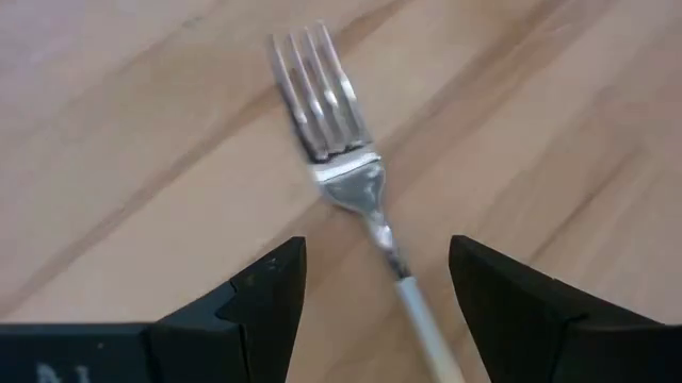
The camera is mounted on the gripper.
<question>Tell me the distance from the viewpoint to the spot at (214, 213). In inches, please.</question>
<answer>5.2 inches.</answer>
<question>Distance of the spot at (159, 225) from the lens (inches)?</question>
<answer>5.1 inches.</answer>
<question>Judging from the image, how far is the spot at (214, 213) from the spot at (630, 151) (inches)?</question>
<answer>6.9 inches.</answer>
